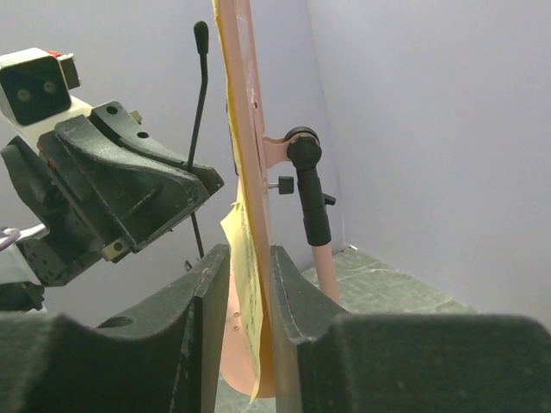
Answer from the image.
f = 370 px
Query: From where this photo was taken, how far away is the spot at pixel column 539, row 261?
Result: Approximately 26.3 inches.
Query: Checking: how far is the spot at pixel column 162, row 101 from the spot at pixel column 539, row 261?
Result: Approximately 31.5 inches.
Query: Which is closer to where the photo was taken from, the spot at pixel column 21, row 220 or the spot at pixel column 26, row 92?
Result: The spot at pixel column 26, row 92.
